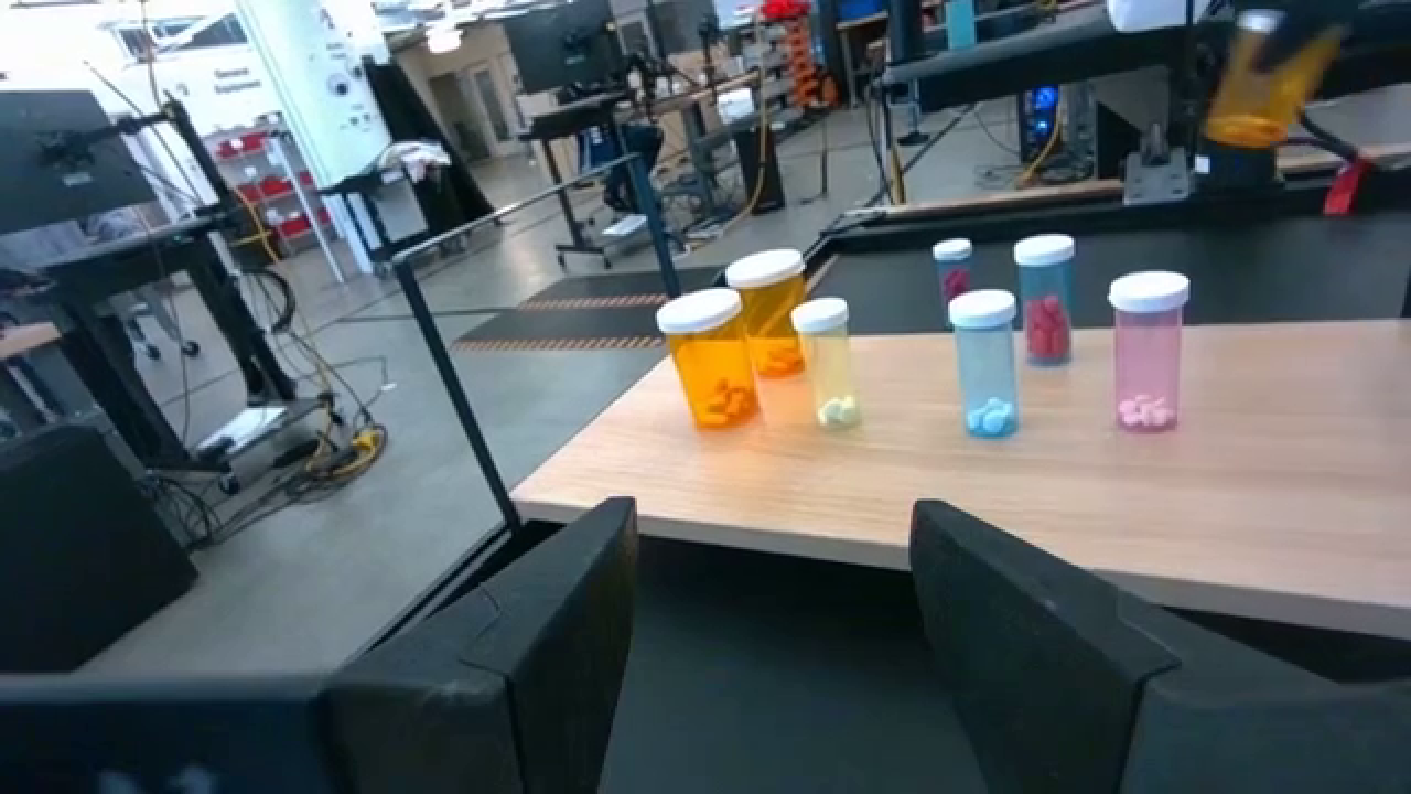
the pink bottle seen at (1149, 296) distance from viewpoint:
26.7 centimetres.
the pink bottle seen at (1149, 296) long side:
6.5 centimetres.
